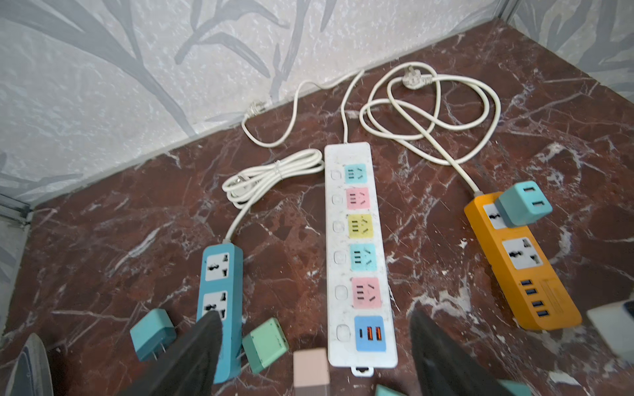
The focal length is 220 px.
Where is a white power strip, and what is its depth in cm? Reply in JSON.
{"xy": [362, 343], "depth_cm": 26.0}
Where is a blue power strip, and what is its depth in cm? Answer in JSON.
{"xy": [221, 274], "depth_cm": 31.6}
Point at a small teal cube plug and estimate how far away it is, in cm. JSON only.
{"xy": [153, 333], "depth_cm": 29.6}
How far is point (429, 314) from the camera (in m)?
0.290
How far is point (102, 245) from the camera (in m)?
0.397
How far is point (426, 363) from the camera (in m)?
0.081
